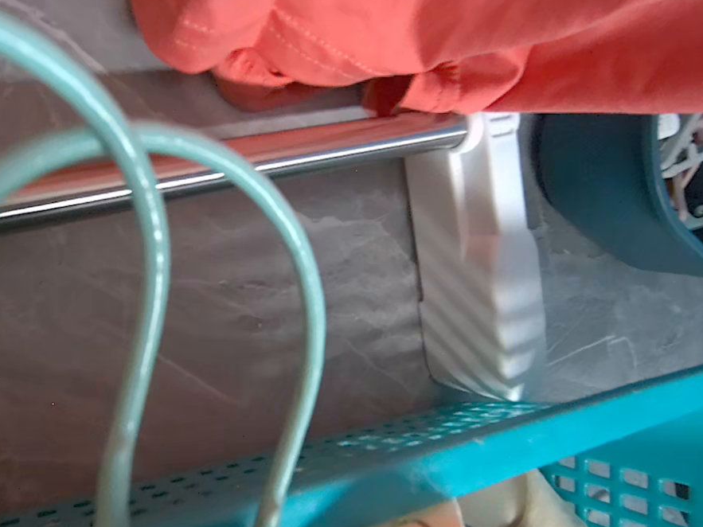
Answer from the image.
camera range to the spot at pixel x=667, y=71: 18 cm.
real distance the spot at pixel x=501, y=391 to the spot at pixel x=44, y=422: 19 cm.
deeper object, the spot at pixel x=44, y=422 vs the spot at pixel x=394, y=193: The spot at pixel x=394, y=193.
camera depth of the spot at pixel x=644, y=95: 19 cm.
d(the spot at pixel x=644, y=95, the spot at pixel x=322, y=35): 11 cm.
